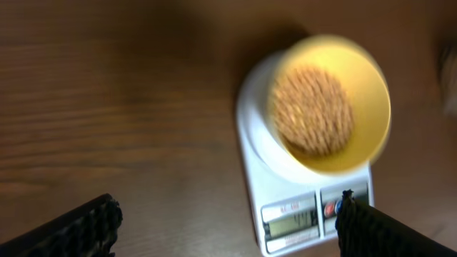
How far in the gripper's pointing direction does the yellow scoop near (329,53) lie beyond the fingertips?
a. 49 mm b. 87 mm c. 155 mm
c
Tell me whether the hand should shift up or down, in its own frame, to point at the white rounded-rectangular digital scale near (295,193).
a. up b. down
b
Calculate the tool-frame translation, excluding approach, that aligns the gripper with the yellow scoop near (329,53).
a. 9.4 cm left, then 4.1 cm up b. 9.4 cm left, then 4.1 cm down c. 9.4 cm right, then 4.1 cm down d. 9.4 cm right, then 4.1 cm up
d
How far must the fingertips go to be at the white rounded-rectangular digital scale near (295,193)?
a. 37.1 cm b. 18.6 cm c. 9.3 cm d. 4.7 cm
b
